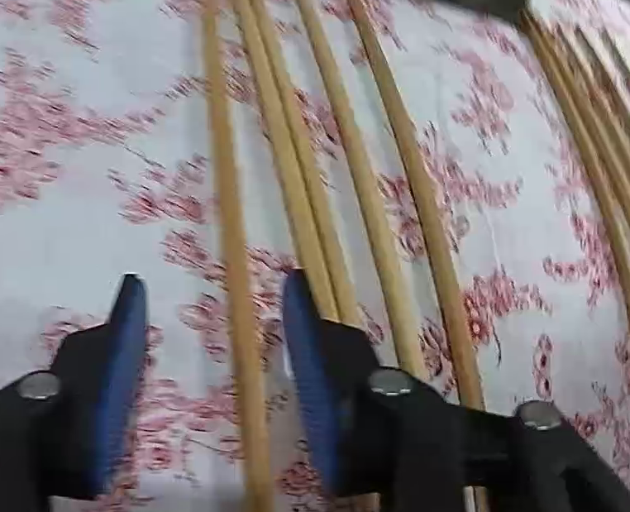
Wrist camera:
1. Depth of point (530,53) minus depth of point (626,340)?
approximately 8.3 cm
2. Work out how far point (530,53) is from point (626,340).
approximately 18.3 cm
3. Tell me how far into the scene point (107,264) sits, measured from the camera.
approximately 13.9 cm
4. does point (268,410) sit further than 32 cm away from the lens
no
5. Estimate depth: point (381,456).
approximately 7.8 cm
6. Tell me whether point (88,488) is closer to the camera than point (179,272).
yes
